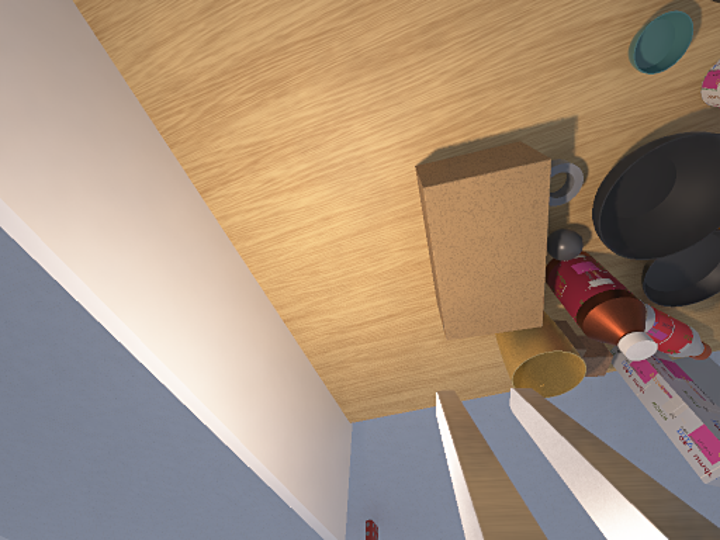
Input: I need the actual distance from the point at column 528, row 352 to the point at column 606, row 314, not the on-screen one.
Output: 9.8 cm.
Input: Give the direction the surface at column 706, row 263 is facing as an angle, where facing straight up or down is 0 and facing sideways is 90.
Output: 0°.
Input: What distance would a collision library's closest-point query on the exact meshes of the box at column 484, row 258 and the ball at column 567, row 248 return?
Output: 2.7 cm.
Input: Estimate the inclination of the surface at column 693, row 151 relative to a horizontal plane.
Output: 47°.
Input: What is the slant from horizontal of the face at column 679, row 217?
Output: 51°.
